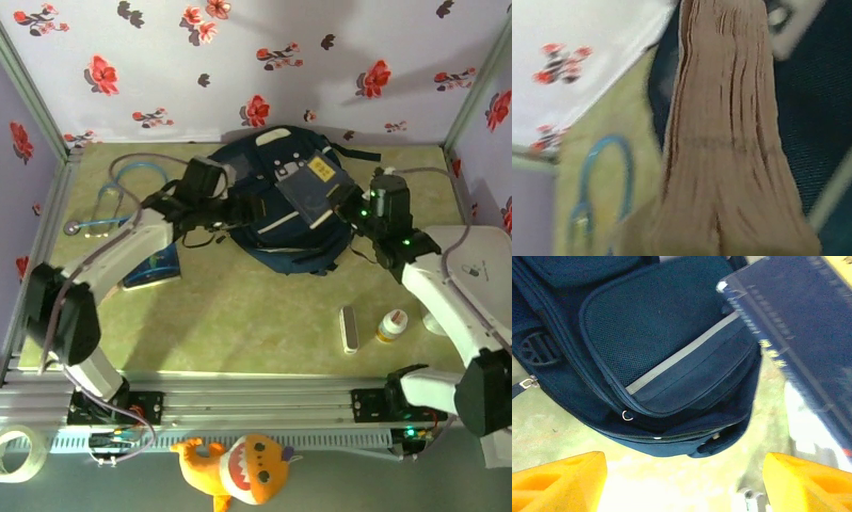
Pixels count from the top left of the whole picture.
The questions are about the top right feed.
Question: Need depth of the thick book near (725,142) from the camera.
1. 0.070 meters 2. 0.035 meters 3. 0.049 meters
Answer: 1. 0.070 meters

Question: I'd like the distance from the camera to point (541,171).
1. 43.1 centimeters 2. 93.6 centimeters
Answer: 2. 93.6 centimeters

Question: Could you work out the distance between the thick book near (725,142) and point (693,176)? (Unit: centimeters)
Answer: 0.9 centimeters

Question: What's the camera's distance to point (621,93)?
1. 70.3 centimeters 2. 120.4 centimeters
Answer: 1. 70.3 centimeters

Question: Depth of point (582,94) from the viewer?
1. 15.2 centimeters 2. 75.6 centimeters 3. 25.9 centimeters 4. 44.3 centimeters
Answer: 2. 75.6 centimeters

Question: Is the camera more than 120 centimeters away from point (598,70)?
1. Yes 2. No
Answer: 2. No

